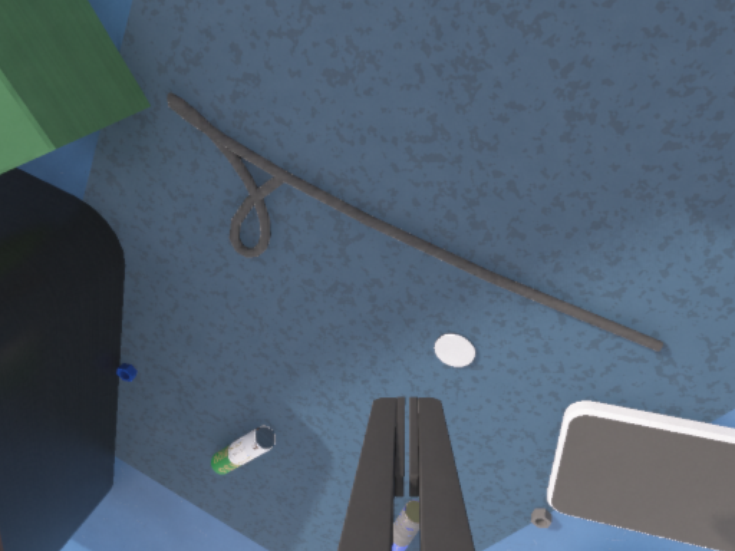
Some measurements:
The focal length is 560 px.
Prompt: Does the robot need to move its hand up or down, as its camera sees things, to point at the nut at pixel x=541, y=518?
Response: It's down.

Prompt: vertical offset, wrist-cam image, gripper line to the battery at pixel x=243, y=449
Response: Just 0.142 m down.

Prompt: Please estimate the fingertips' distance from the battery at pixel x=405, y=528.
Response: Something like 0.219 m.

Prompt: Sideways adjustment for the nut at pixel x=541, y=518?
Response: Best guess: 0.071 m to the right.

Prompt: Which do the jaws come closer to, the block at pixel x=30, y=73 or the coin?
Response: That's the coin.

